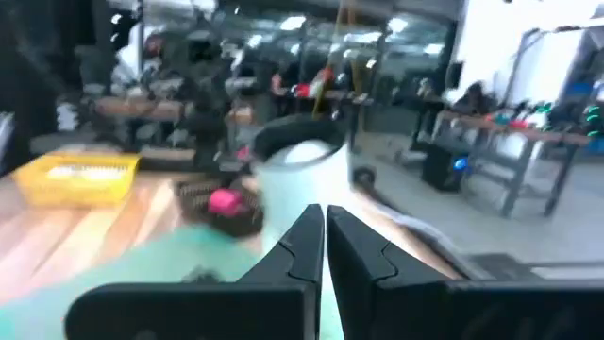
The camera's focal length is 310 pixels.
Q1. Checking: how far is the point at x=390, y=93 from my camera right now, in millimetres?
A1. 4627 millimetres

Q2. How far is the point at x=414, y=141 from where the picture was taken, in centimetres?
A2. 436.5 centimetres

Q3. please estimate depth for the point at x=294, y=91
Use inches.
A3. 164.3 inches

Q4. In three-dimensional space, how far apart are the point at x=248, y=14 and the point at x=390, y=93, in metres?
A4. 2.288 metres

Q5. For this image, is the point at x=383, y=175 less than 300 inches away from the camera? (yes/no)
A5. Yes

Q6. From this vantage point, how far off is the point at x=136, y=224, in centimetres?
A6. 47.5 centimetres

